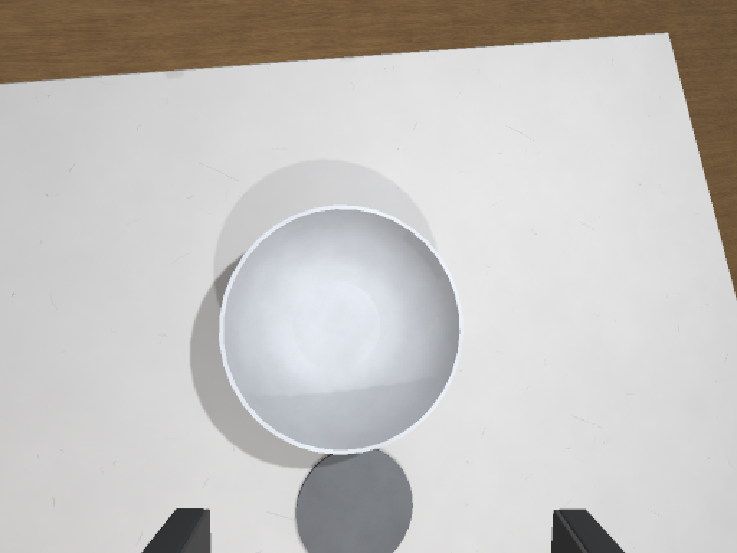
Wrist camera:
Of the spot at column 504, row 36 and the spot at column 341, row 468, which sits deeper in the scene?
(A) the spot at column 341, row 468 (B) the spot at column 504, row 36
B
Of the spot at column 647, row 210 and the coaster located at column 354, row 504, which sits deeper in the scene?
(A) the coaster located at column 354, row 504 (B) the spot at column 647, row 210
B
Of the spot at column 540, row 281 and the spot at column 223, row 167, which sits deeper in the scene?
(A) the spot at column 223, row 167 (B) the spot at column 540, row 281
B
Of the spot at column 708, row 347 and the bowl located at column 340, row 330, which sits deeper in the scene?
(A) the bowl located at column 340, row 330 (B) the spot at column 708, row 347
B
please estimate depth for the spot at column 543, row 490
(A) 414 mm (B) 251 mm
A
